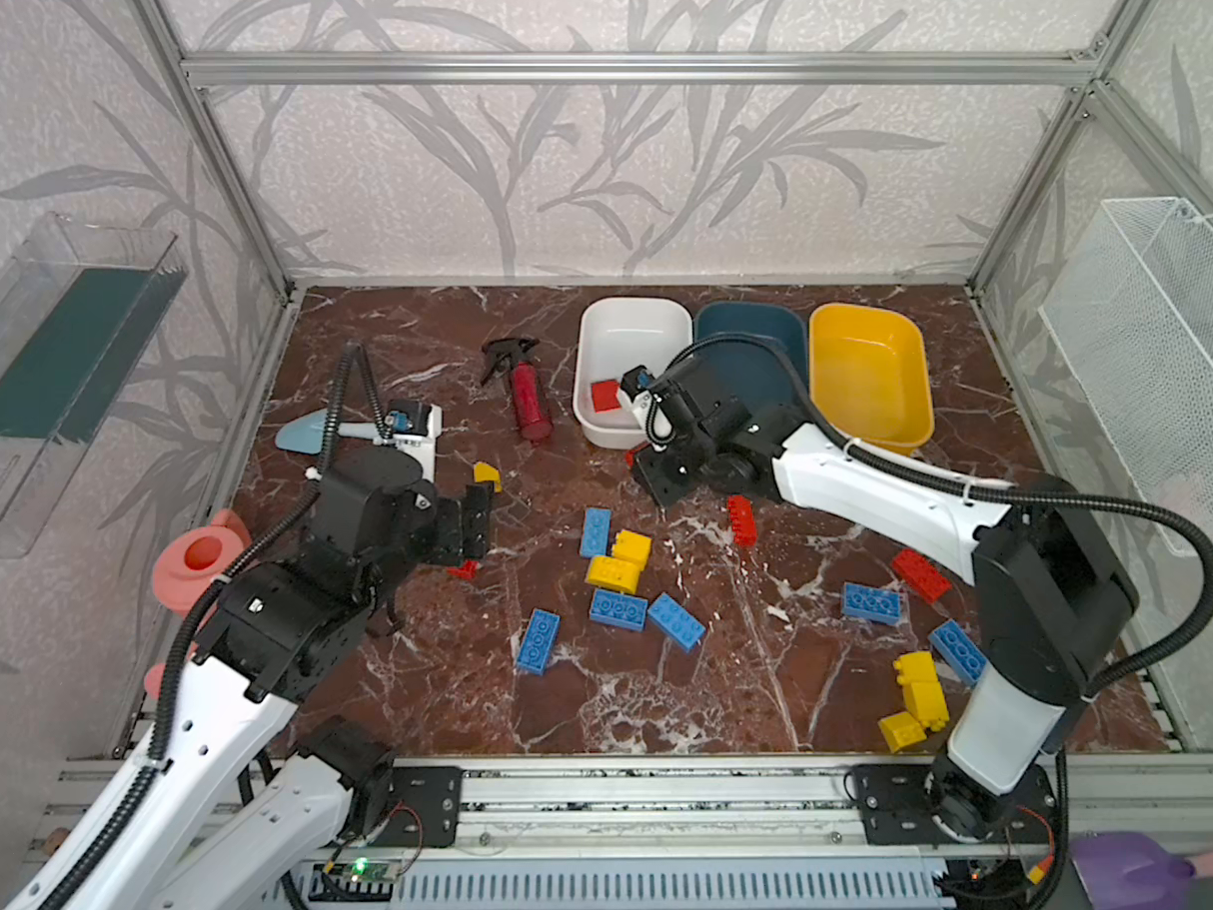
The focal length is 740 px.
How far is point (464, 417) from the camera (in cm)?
106.0
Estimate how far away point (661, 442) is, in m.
0.788
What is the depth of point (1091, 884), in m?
0.701
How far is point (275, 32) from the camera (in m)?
0.940
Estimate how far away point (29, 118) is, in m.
0.738
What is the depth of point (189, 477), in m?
1.013
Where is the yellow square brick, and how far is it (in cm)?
(628, 543), 91.1 cm
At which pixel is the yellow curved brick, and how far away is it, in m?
(615, 573), 0.892 m
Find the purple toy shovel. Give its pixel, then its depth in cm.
(1128, 879), 70.2 cm
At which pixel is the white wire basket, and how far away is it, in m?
(1207, 438), 0.793 m
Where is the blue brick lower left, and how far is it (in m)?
(538, 644), 0.838 m
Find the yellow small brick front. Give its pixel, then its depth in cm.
(900, 730), 77.5 cm
